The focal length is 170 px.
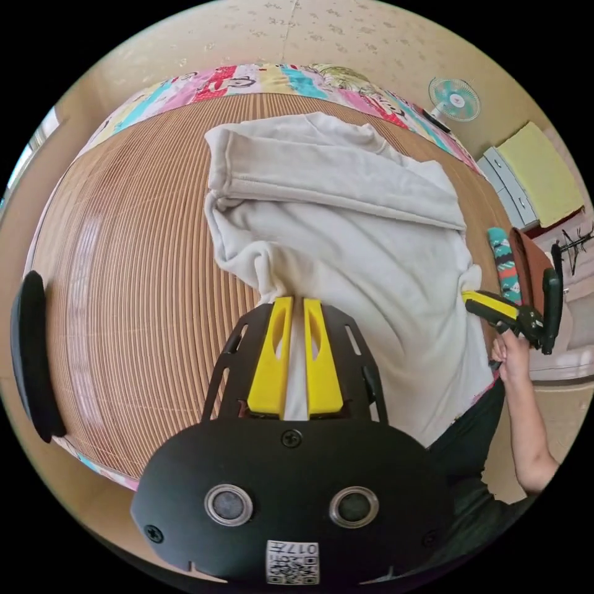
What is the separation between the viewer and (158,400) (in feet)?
0.443

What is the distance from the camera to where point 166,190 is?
0.577 feet
